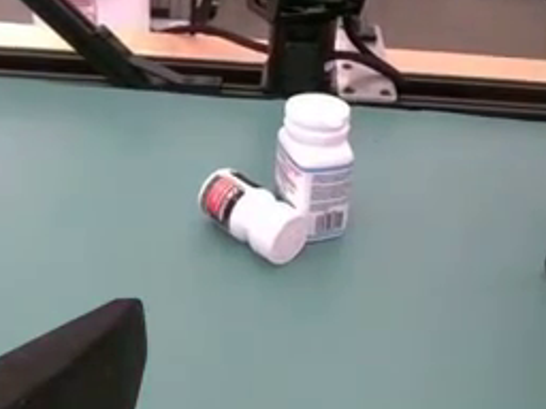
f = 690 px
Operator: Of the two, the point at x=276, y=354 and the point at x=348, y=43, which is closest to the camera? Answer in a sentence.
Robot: Of the point at x=276, y=354 and the point at x=348, y=43, the lower depth value goes to the point at x=276, y=354.
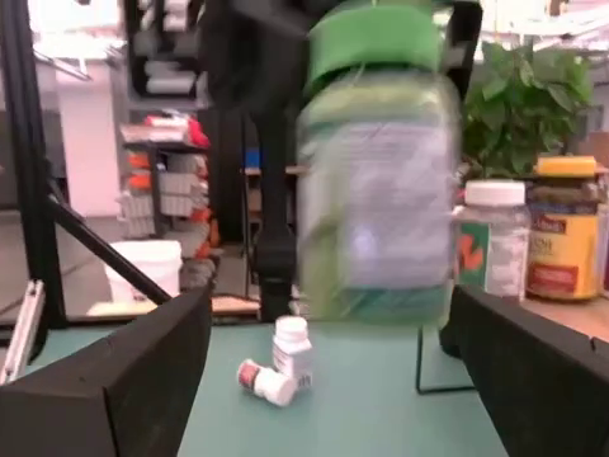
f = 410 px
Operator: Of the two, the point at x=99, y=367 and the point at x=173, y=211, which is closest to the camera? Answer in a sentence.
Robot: Of the point at x=99, y=367 and the point at x=173, y=211, the lower depth value goes to the point at x=99, y=367.
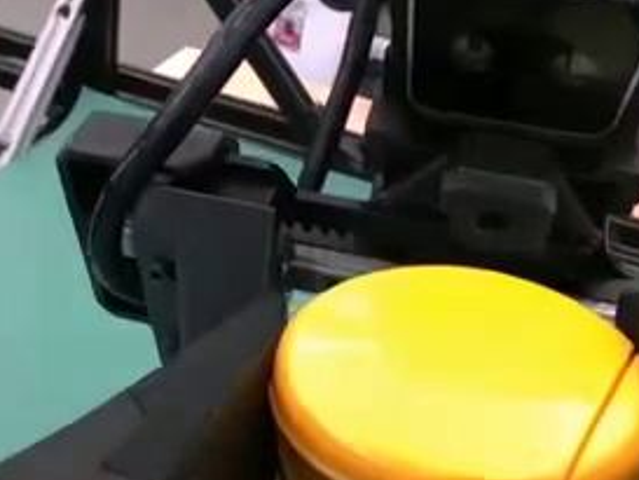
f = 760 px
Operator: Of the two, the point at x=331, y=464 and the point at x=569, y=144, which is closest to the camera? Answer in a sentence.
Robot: Of the point at x=331, y=464 and the point at x=569, y=144, the lower depth value goes to the point at x=331, y=464.
